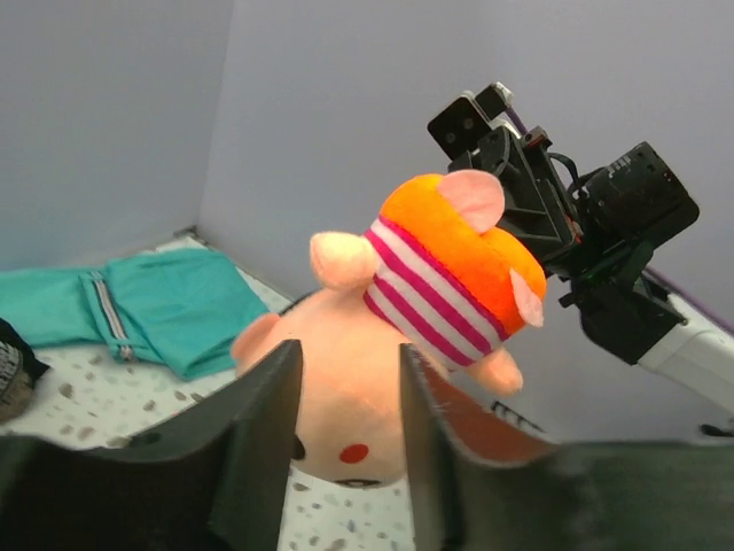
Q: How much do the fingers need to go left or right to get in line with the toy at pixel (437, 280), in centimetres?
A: 3.5 right
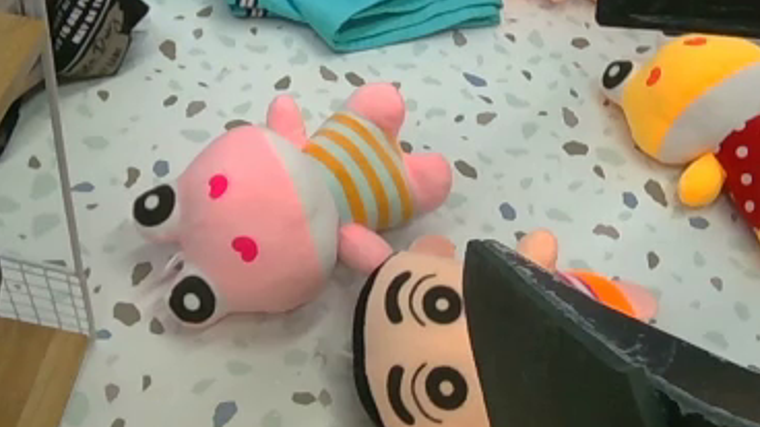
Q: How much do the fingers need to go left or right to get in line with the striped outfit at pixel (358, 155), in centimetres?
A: 6.4 right
